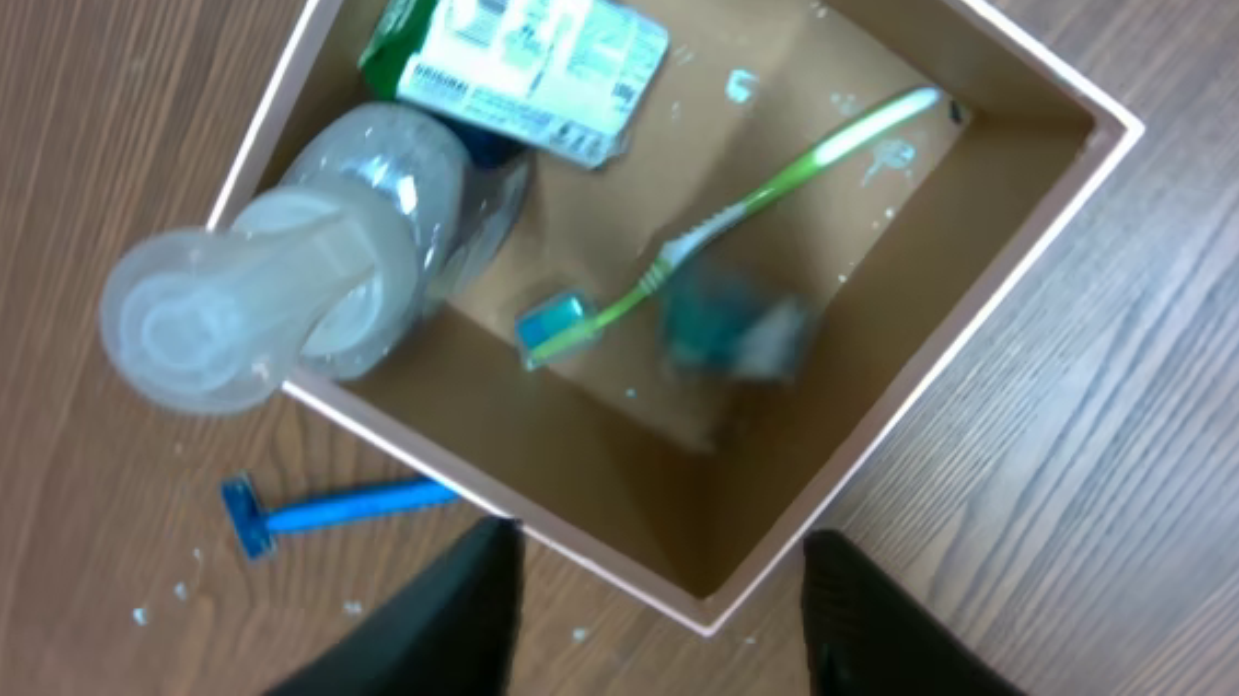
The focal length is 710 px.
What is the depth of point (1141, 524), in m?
0.312
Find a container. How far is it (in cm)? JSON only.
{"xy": [670, 478], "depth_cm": 28.3}
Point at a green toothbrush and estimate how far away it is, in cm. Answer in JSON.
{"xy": [905, 106], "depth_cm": 26.4}
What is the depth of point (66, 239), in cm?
30.6
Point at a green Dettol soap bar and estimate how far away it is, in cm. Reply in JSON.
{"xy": [506, 47], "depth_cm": 20.8}
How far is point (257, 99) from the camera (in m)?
0.282
